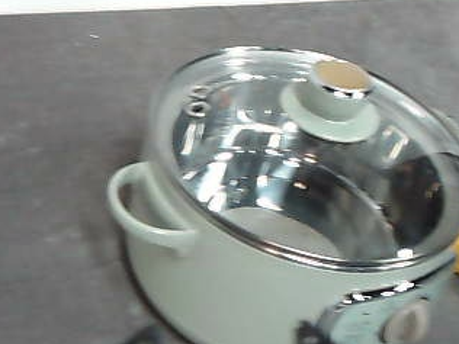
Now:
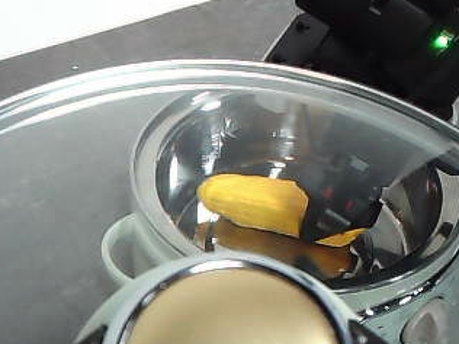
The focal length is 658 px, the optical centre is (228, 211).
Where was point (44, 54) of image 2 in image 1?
[64, 17]
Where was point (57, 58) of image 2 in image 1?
[76, 24]
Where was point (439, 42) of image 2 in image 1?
moved
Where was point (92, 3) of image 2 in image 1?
out of view
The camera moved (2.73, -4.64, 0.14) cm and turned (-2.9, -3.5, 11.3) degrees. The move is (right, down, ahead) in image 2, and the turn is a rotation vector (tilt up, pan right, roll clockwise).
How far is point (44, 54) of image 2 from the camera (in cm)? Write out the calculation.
Same point in image 1: (64, 17)
Lens distortion: small
Corrected for the turn = (64, 17) rotated by (2.9, 3.5, -11.3) degrees = (66, 16)
Parallax in y = 16 - 54 = -38 px
Pixels from centre = 16 - 211 = -195 px
Depth = (focal length * move down - pixels from centre * move ahead) / parallax = (658 * (-4.64) - (-195) * 0.14) / (-38) = (-3053.12 - (-27.3)) / (-38) = -3025.82 / (-38) = 79.6 cm
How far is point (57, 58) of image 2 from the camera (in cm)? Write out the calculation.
Same point in image 1: (76, 24)
Lens distortion: small
Corrected for the turn = (76, 24) rotated by (2.9, 3.5, -11.3) degrees = (79, 20)
Parallax in y = 20 - 58 = -38 px
Pixels from centre = 20 - 211 = -191 px
Depth = (focal length * move down - pixels from centre * move ahead) / parallax = (658 * (-4.64) - (-191) * 0.14) / (-38) = (-3053.12 - (-26.74)) / (-38) = -3026.38 / (-38) = 79.6 cm
